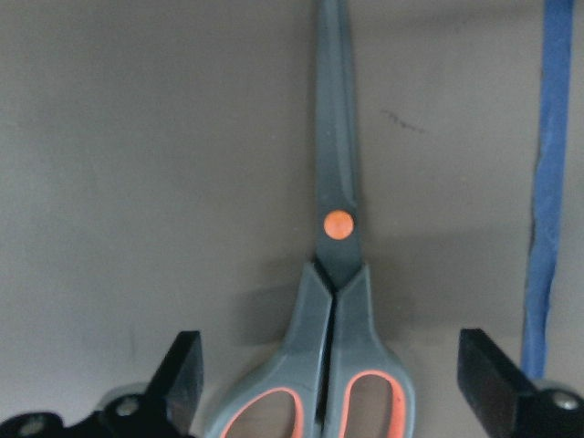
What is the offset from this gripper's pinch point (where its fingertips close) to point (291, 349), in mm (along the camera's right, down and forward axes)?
(-14, -8, 1)

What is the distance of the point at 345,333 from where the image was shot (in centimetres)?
16.1

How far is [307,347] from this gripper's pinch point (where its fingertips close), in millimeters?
12

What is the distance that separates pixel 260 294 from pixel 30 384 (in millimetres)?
100

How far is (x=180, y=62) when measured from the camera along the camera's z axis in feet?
0.477

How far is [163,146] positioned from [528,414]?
0.136 metres

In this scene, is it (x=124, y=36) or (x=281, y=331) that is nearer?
(x=124, y=36)

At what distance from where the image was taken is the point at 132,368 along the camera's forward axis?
16.8cm

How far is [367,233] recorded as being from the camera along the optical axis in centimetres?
15.9

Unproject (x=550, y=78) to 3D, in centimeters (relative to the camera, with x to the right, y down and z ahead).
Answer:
(9.1, -5.0, 15.0)

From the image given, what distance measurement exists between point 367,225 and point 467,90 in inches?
2.35

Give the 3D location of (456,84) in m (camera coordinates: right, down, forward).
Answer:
(0.057, -0.047, 0.149)

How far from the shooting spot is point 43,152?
150 millimetres

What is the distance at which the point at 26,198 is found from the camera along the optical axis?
0.153 meters

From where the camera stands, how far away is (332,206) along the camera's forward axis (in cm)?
15.6

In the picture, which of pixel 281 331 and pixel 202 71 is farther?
pixel 281 331

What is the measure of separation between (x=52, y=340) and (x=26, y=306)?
0.017 m

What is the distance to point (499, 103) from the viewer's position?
0.495 ft

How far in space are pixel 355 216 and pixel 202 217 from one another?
57 mm

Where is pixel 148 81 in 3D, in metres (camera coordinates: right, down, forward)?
(-0.051, -0.047, 0.146)

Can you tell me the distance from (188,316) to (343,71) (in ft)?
0.355

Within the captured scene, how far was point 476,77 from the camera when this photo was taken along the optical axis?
149 millimetres

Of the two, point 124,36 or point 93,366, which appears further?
point 93,366

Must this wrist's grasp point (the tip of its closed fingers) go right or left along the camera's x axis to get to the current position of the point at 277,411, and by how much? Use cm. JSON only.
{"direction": "left", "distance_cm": 1.9}
